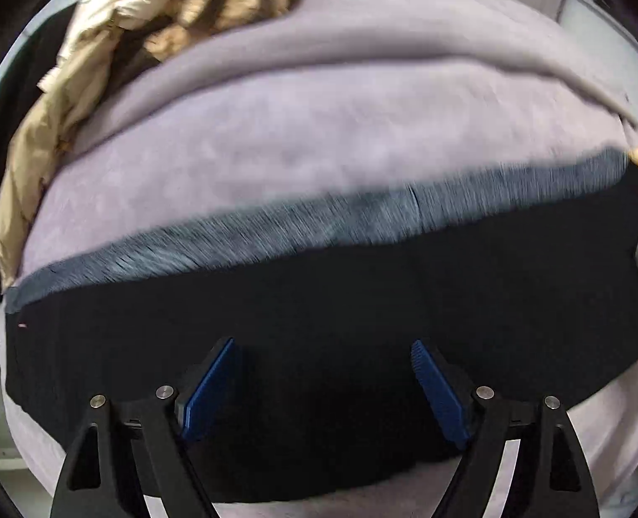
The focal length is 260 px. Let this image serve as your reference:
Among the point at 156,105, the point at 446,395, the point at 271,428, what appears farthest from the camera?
the point at 156,105

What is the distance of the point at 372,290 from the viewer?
126 millimetres

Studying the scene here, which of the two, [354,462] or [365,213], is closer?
[354,462]

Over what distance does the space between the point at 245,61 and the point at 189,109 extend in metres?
0.068

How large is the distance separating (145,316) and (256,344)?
7.5 cm

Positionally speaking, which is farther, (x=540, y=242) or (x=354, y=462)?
(x=540, y=242)

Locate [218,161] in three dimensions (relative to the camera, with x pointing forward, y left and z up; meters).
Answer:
(0.153, 0.066, 0.065)

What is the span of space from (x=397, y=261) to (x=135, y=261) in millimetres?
168

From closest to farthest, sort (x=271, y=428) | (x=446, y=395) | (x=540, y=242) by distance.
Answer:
(x=446, y=395) < (x=271, y=428) < (x=540, y=242)

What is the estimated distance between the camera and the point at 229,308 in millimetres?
128

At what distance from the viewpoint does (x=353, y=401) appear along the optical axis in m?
0.103

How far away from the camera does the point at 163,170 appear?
16.2 centimetres

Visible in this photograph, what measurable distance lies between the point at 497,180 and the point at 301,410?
6.98 inches

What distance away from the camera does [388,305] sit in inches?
4.79

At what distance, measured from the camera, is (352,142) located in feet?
0.482

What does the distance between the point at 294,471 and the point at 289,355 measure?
5.8 centimetres

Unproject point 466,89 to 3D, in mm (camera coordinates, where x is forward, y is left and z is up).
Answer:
(149, -118, 139)

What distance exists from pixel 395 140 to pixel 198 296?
151mm

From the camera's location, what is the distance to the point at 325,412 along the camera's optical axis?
0.333 feet

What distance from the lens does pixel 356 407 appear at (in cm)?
10.1

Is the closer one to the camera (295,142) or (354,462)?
(354,462)

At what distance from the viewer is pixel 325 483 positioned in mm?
82

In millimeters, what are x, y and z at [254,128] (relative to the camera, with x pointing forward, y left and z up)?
(156, 44, 89)
